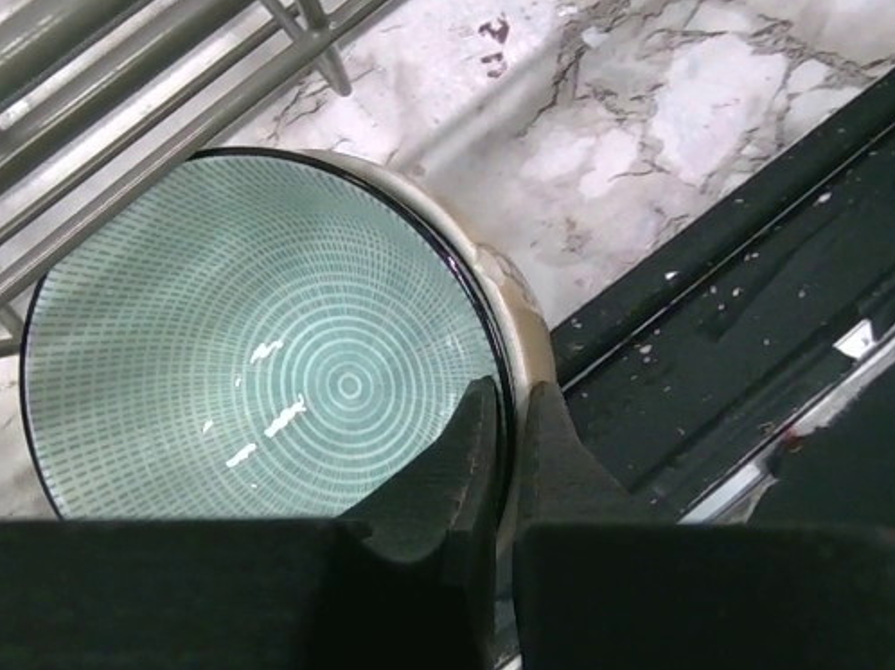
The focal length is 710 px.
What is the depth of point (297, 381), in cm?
17.8
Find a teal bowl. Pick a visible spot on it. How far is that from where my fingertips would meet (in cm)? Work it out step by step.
Where the fingertips would meet: pixel (518, 397), depth ≈ 14.9 cm
Teal bowl: pixel (259, 343), depth ≈ 17.5 cm
Forward = object depth − fingertip depth = 17.5 − 14.9 = 2.6 cm
Right of the fingertips ≈ -6.6 cm
Down from the fingertips ≈ -1.0 cm
Total distance = √(forward² + right² + down²) = √(2.6² + (-6.6)² + (-1.0)²) = 7.2 cm
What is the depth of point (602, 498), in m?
0.09
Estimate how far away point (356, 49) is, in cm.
23.1
